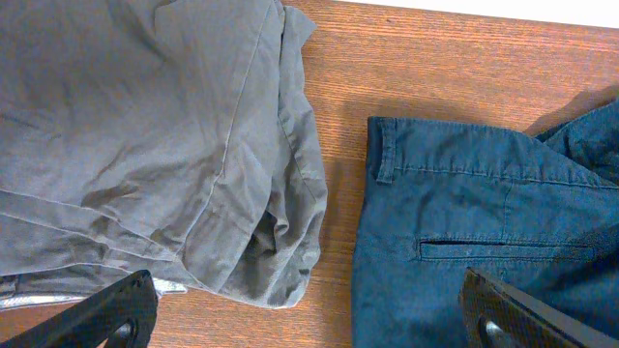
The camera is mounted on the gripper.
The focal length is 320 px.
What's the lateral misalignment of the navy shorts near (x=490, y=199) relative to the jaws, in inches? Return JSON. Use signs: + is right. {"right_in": 5.4}
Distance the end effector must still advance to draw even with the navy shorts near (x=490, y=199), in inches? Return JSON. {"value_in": 5.3}
